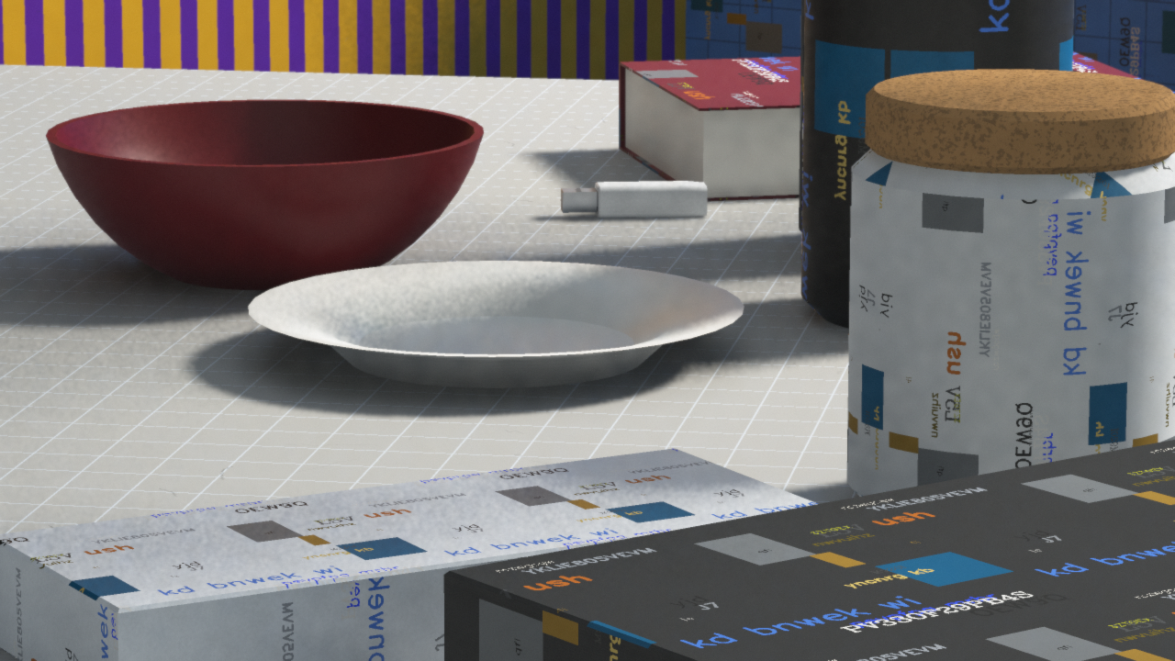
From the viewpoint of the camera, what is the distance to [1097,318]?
39.97 inches

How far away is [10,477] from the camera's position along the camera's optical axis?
3.577 feet

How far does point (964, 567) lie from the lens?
857 millimetres

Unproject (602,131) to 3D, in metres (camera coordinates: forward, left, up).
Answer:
(1.652, -0.006, 0.076)

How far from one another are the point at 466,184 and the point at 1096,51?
3.441m

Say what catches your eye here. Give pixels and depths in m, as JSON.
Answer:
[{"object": "bowl", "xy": [264, 203], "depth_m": 1.297}, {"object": "plug", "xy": [638, 199], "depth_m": 1.460}]

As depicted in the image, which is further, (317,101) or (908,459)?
(317,101)

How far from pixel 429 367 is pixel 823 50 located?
0.538ft

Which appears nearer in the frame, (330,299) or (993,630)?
(993,630)

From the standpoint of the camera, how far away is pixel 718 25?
5207 mm

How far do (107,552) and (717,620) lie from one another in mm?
162

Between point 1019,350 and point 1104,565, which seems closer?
point 1104,565

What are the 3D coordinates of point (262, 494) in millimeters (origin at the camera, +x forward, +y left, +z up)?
(1073, 81, -41)

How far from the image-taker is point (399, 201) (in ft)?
4.319

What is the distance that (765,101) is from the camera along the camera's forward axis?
150.6 cm

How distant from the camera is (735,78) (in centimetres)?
156.2

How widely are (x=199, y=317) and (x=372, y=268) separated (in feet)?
0.178

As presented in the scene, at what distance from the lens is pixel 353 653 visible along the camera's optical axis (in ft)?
2.956
